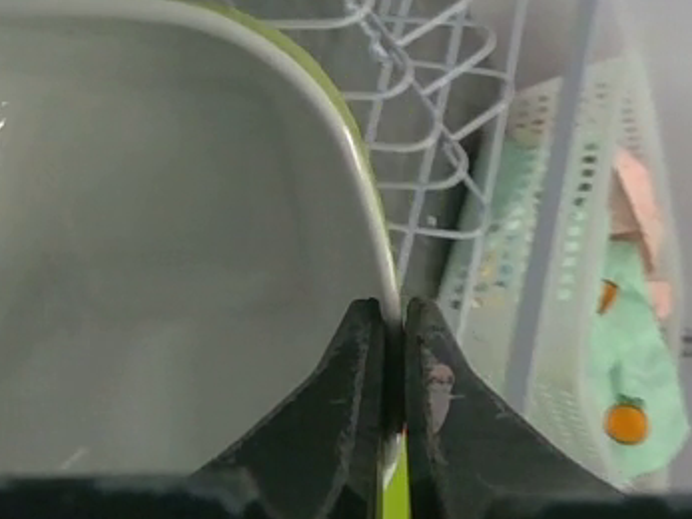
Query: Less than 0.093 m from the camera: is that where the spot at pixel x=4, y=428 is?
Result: no
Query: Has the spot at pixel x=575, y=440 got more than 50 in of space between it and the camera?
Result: no
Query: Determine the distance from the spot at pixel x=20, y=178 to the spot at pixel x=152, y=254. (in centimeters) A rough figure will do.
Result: around 3 cm
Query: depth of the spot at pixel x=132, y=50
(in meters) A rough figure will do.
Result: around 0.15 m
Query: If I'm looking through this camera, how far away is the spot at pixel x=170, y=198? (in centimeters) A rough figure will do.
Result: around 16 cm
